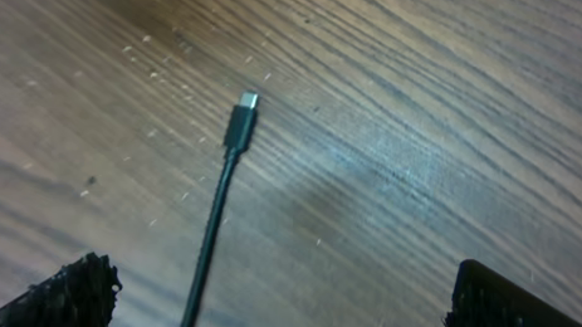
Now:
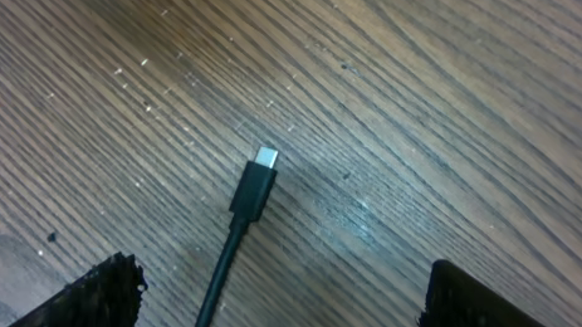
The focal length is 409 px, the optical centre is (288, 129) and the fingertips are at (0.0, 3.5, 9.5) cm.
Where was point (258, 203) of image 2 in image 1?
[245, 137]
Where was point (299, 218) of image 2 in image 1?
[280, 146]
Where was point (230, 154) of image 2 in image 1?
[221, 102]
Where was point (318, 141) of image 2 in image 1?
[291, 84]
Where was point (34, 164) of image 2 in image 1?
[73, 127]
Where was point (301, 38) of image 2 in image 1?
[269, 2]
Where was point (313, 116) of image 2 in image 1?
[285, 64]
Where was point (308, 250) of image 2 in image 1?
[290, 171]
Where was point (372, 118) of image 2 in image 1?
[334, 61]
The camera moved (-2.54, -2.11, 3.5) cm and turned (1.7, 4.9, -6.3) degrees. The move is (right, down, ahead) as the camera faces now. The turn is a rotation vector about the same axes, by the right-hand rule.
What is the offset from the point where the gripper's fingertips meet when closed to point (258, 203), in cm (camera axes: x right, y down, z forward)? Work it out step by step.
Match in image 1: (245, 137)
Lens distortion: small
Without the rotation = (245, 137) rotated by (-1.7, -4.9, 6.3) degrees = (208, 143)
Parallax in y = 143 - 203 = -60 px
Pixels from centre = 143 - 129 = 14 px
Depth = (focal length × move down - pixels from centre × move ahead) / parallax = (409 × (-2.11) - 14 × 3.5) / (-60) = (-862.99 - 49) / (-60) = -911.99 / (-60) = 15.2 cm
Right of the camera = (x - centre x) × depth / focal length = (258 - 288) × 15.2 / 409 = -1.1 cm
Down from the camera = (y - centre y) × depth / focal length = (203 - 129) × 15.2 / 409 = 2.8 cm
From the fingertips = (right, down, depth) - fingertips = (-1.1, 2.8, 15.2) - (0.0, 3.5, 9.5) = (-1.1, -0.7, 5.7) cm
Between the fingers? no
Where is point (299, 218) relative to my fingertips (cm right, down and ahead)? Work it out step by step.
Match in image 1: (280, 146)
Lens distortion: small
Without the rotation = (280, 146) rotated by (-1.7, -4.9, 6.3) degrees = (242, 155)
Parallax in y = 155 - 218 = -63 px
Pixels from centre = 155 - 129 = 26 px
Depth = (focal length × move down - pixels from centre × move ahead) / parallax = (409 × (-2.11) - 26 × 3.5) / (-63) = (-862.99 - 91) / (-63) = -953.99 / (-63) = 15.1 cm
Right of the camera = (x - centre x) × depth / focal length = (299 - 288) × 15.1 / 409 = 0.4 cm
Down from the camera = (y - centre y) × depth / focal length = (218 - 129) × 15.1 / 409 = 3.3 cm
From the fingertips = (right, down, depth) - fingertips = (0.4, 3.3, 15.1) - (0.0, 3.5, 9.5) = (0.4, -0.2, 5.6) cm
Between the fingers? no
